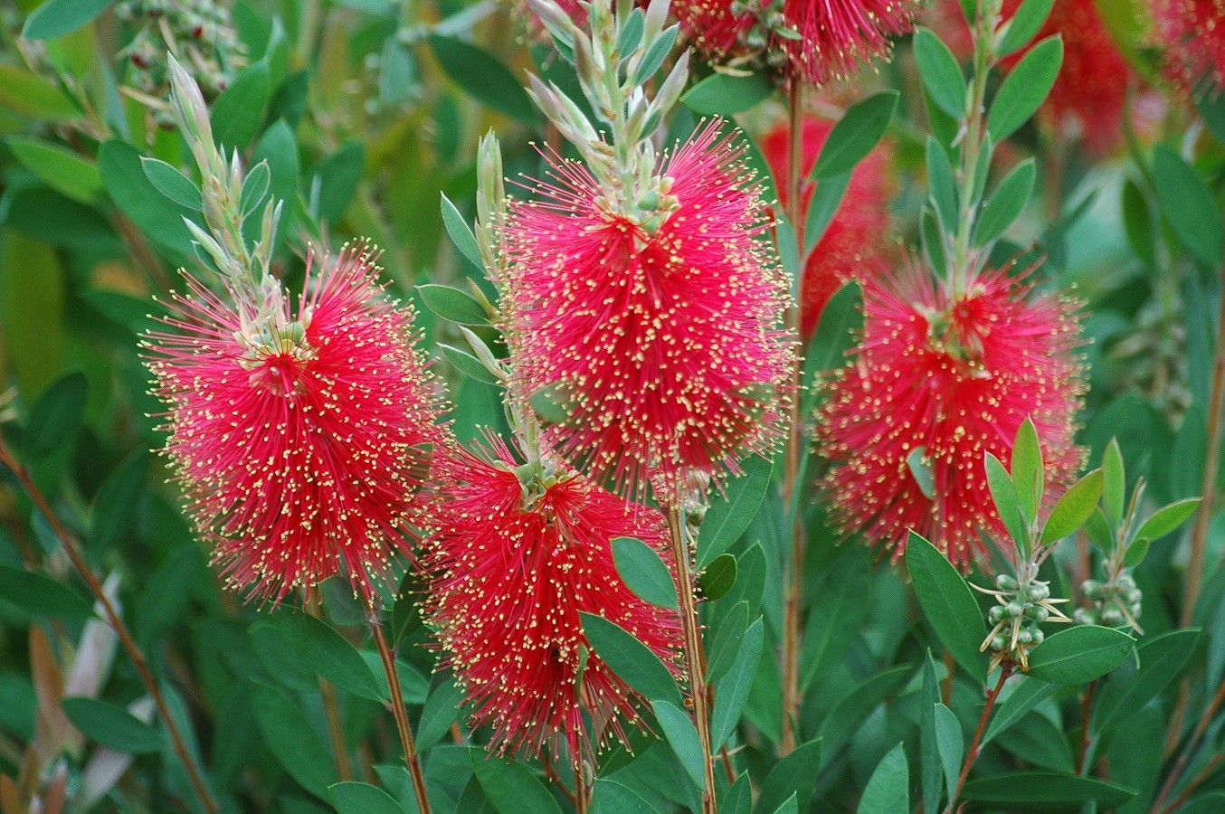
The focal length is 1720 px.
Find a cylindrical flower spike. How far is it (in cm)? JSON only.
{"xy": [298, 428], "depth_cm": 40.4}
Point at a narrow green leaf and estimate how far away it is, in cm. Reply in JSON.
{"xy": [947, 605], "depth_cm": 41.6}
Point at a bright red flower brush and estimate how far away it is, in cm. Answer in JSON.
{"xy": [650, 319], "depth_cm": 38.5}
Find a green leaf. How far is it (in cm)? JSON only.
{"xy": [1042, 790], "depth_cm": 43.8}
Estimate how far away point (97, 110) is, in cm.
54.8
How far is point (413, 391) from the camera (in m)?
0.413
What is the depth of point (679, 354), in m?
0.387
